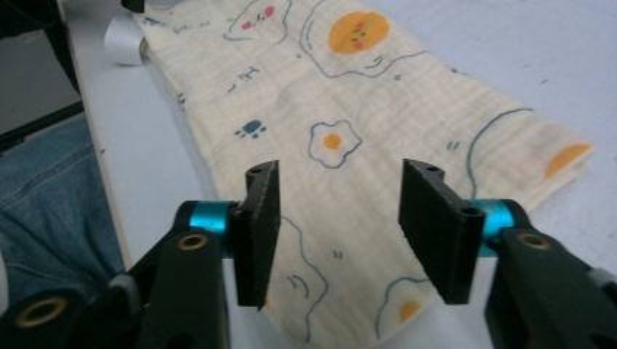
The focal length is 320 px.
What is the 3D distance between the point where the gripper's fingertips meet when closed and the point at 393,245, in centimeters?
3.9

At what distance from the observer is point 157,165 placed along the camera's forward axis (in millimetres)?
179

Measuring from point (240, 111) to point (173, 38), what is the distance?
0.118m

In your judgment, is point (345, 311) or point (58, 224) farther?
point (58, 224)

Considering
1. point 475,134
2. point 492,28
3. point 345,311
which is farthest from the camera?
point 492,28

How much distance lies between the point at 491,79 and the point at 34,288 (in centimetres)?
36.5

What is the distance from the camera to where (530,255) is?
61 millimetres

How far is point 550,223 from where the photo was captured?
0.410 ft

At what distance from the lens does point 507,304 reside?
0.064m

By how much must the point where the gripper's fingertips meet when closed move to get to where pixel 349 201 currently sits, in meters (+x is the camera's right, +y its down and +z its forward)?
(0.010, 0.006, 0.033)

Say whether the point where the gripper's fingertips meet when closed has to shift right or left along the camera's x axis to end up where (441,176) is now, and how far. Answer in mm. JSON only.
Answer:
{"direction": "right", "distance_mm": 28}

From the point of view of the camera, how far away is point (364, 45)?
0.186 m

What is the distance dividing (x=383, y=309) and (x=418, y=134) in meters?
0.086

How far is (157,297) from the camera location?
0.172ft

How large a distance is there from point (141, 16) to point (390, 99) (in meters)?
0.213

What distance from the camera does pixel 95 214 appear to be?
29.6cm

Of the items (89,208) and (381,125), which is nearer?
(381,125)

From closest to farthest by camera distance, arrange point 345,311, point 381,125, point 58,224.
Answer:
point 345,311 → point 381,125 → point 58,224

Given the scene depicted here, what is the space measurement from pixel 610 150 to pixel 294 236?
5.70 inches

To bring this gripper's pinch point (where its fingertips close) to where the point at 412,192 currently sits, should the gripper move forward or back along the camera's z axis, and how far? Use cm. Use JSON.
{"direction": "back", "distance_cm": 2.0}

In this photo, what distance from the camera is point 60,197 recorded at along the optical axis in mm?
297

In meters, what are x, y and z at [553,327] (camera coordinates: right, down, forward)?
(0.037, 0.023, 0.047)

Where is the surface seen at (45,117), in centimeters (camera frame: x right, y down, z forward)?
(-94.8, -20.6, 113.5)

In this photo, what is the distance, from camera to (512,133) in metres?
0.135

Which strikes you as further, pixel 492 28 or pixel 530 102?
pixel 492 28

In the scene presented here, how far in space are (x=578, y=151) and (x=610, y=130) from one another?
0.045 m

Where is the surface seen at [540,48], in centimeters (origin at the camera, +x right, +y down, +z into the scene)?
(13.6, -7.3, 18.3)
